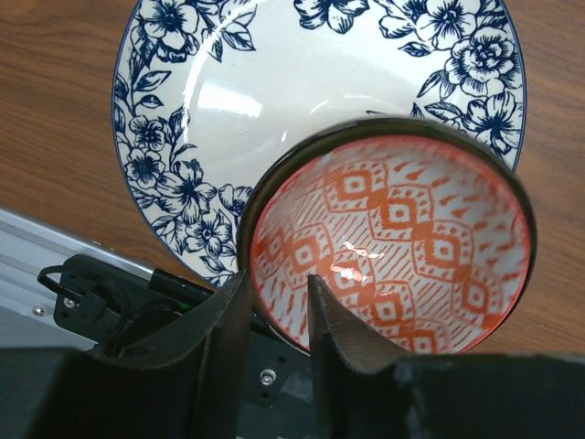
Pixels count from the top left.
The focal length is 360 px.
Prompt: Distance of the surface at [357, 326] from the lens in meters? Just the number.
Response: 0.090

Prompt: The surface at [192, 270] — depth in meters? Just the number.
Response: 0.223

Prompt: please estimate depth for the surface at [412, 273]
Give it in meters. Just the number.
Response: 0.185

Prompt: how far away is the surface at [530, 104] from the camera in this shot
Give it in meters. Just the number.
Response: 0.224

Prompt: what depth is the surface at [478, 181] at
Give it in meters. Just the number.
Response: 0.153

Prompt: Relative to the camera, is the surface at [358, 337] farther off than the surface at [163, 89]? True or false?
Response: False.

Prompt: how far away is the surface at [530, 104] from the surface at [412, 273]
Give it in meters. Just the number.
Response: 0.140

